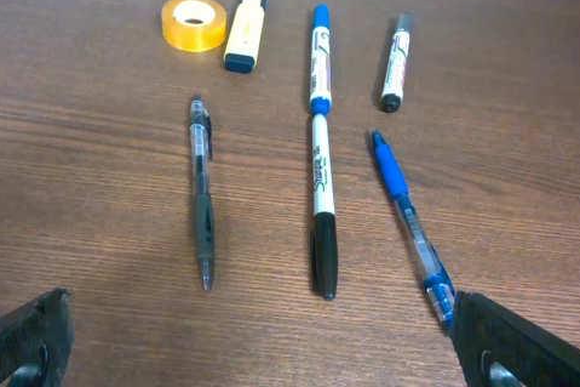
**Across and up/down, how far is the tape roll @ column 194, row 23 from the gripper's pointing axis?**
left: 6.1 centimeters and up: 4.4 centimeters

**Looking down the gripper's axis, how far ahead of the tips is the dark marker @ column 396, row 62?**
26.5 centimeters

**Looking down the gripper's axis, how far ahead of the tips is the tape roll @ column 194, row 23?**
27.6 centimeters

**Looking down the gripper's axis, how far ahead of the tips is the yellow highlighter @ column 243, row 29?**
27.7 centimeters

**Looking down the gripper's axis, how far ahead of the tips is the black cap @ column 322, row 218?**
12.5 centimeters

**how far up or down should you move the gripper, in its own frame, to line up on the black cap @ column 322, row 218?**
down: 5.2 centimeters

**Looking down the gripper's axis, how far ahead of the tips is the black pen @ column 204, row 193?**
13.9 centimeters

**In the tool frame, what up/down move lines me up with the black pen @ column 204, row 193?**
down: 4.2 centimeters

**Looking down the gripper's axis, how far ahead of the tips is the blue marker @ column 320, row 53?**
26.1 centimeters

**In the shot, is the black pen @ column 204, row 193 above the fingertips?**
yes

